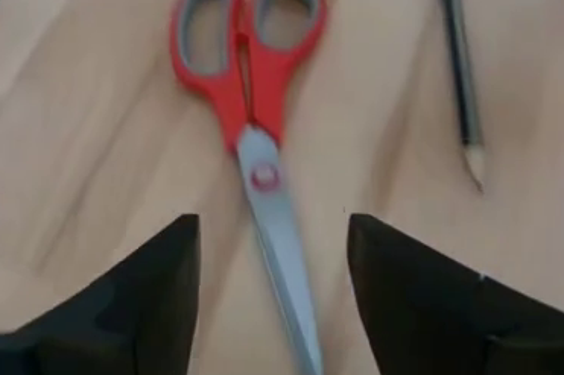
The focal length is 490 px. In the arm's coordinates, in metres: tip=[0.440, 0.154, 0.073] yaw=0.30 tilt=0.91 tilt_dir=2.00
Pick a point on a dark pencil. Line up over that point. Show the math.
Dark pencil: pixel (453, 32)
Going straight down, the gripper lands at: (290, 307)
Error right in the picture ≈ 0.078 m
Error up in the picture ≈ 0.115 m
Picture right, in the arm's axes = (cos(yaw), sin(yaw)) = (cos(0.30), sin(0.30)) = (0.955, 0.296)
Picture up, in the arm's axes = (-sin(yaw), cos(yaw)) = (-0.296, 0.955)
Move = error right × picture right + error up × picture up = 0.078 × (0.955, 0.296) + 0.115 × (-0.296, 0.955) = (0.040, 0.133) m
Goal = tip + move = (0.440, 0.154) + (0.040, 0.133) = (0.480, 0.287) m
Length of the move = √(0.040² + 0.133²) = 0.139 m
Lined up to begin with (within 0.02 m)? 0.139 ≥ 0.02, so no
